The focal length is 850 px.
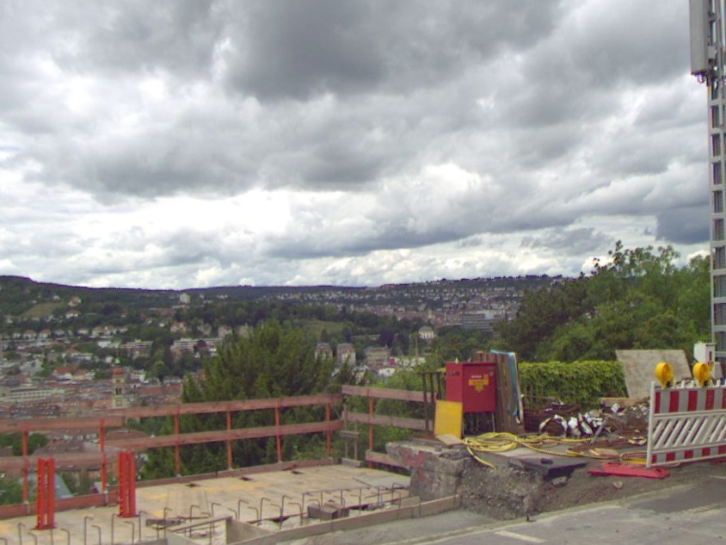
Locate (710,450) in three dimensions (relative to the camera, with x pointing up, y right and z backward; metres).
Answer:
(-2.16, 4.38, -10.57)

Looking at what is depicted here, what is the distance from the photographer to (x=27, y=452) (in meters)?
10.5

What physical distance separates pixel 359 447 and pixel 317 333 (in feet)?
23.5

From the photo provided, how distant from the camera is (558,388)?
14.1 m

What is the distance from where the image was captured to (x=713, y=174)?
744 inches

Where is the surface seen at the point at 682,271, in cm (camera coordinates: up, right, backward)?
(3, 1875, -4995)

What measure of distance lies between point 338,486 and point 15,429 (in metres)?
4.42

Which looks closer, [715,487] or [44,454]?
[715,487]

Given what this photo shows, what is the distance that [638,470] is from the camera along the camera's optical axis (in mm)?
9744

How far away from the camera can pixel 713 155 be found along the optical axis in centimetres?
1892

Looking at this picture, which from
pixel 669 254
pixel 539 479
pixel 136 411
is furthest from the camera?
pixel 669 254

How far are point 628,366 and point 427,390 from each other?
3745 millimetres

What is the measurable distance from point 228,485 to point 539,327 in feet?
172

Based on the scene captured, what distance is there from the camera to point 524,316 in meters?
62.6

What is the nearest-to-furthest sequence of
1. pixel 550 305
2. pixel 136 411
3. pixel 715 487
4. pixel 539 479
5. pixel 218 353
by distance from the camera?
pixel 715 487 → pixel 539 479 → pixel 136 411 → pixel 218 353 → pixel 550 305

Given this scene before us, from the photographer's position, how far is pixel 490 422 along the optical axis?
1289 cm

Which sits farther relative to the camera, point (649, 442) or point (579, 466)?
point (649, 442)

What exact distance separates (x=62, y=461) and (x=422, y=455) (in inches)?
183

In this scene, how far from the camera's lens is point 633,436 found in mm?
11953

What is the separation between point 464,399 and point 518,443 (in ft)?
3.73

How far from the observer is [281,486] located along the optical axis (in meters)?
12.3

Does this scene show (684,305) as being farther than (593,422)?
Yes

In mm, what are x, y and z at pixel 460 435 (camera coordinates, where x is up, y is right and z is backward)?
(-2221, 1383, -11912)
